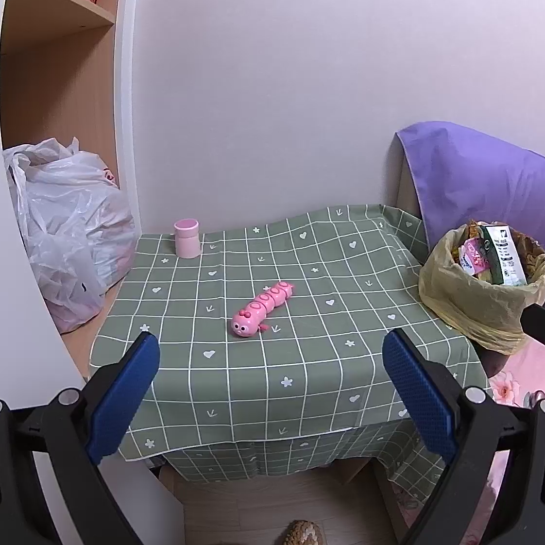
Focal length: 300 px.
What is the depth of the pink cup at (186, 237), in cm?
58.5
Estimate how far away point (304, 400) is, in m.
0.35
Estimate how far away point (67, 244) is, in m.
0.31
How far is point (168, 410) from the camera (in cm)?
33.0
